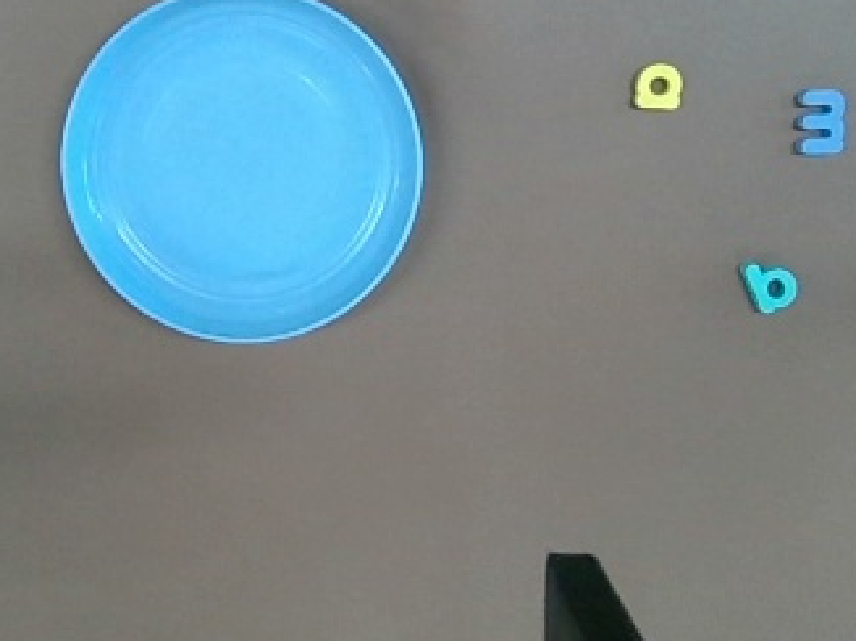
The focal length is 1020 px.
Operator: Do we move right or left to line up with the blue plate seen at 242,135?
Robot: left
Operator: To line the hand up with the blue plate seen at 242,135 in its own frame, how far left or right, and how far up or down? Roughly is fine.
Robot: left: 3 cm, up: 6 cm
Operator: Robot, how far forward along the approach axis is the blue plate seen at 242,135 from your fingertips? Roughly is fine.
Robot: 42 cm
